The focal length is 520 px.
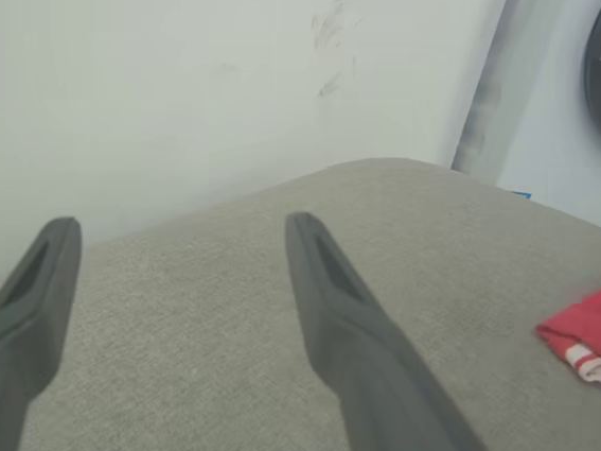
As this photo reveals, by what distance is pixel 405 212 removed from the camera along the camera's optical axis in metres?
0.459

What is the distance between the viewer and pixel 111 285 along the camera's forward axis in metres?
0.313

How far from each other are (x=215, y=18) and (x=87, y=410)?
0.443m

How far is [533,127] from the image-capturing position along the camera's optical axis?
1.027m

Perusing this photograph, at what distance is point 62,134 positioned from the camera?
1.515 feet

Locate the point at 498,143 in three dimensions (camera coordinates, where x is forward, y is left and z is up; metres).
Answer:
(1.070, -0.374, 0.159)

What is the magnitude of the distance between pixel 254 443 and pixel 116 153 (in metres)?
0.377

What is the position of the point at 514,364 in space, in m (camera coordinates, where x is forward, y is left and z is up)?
(0.307, -0.113, -0.074)

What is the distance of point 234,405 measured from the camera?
24.3 cm

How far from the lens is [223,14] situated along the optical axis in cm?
55.0

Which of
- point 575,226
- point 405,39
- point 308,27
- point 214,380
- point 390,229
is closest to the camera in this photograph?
point 214,380

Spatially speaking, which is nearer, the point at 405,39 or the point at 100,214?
the point at 100,214

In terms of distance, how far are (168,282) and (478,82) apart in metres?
0.918

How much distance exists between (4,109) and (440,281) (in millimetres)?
372

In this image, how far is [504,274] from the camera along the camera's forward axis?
15.39 inches

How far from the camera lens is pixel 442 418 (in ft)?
0.224

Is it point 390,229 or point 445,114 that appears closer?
point 390,229
